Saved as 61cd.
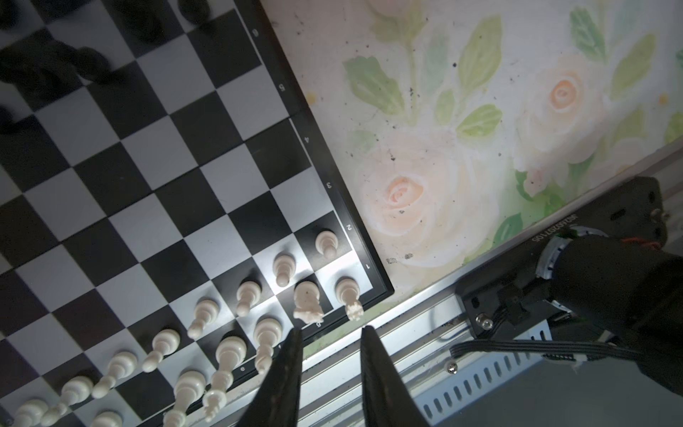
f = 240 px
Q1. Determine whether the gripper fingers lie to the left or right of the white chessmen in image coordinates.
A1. right

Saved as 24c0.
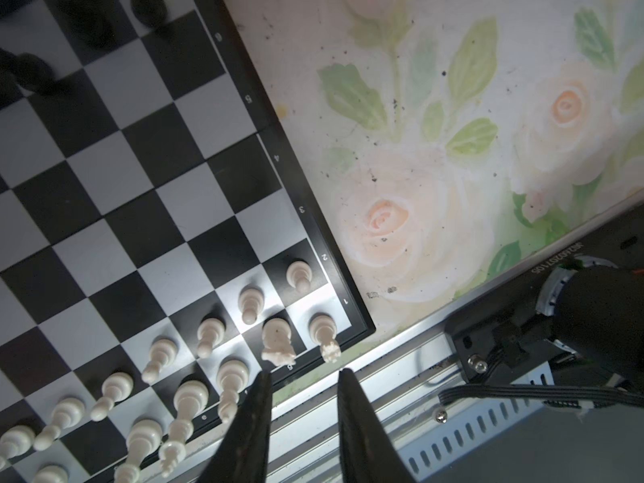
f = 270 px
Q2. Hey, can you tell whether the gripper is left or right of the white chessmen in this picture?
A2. right

